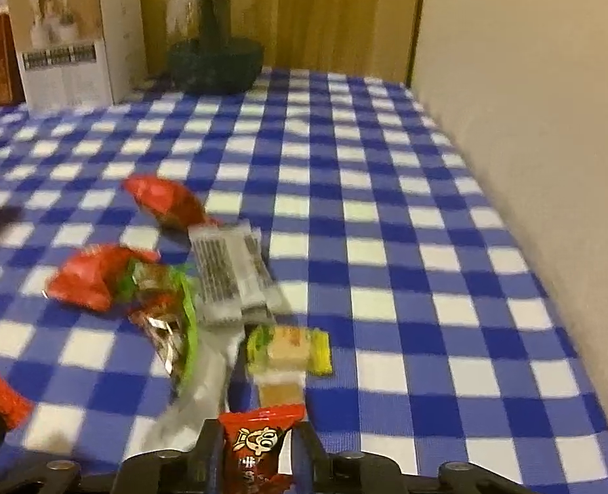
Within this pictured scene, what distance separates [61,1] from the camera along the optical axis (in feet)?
1.604

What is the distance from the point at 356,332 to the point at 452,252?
121 mm

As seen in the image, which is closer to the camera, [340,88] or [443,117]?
[443,117]

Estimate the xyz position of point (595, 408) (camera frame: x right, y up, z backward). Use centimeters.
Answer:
(17.4, -8.7, -24.0)

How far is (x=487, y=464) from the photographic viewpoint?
0.211 meters

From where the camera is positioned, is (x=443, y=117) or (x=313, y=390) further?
(x=443, y=117)

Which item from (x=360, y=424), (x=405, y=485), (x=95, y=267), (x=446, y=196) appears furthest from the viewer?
(x=446, y=196)

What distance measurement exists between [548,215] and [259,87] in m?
0.434

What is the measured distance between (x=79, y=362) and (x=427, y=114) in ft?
1.705

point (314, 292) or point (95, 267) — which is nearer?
point (95, 267)

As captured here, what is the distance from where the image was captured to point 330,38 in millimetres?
683

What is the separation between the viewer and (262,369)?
250mm

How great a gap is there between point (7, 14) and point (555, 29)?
643mm

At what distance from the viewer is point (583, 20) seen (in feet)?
0.915

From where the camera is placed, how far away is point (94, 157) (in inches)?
17.95

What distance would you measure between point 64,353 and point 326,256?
184 millimetres

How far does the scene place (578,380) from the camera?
258 millimetres

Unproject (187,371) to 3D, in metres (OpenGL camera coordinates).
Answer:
(-0.053, -0.056, -0.213)

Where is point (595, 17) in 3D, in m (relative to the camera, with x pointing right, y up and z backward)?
(0.199, 0.161, -0.263)

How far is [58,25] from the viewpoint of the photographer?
1.665 feet

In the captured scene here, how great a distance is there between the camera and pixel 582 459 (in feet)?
0.698

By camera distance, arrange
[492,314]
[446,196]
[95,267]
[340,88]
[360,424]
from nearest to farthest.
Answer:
[360,424] < [95,267] < [492,314] < [446,196] < [340,88]

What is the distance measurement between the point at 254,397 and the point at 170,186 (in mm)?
163
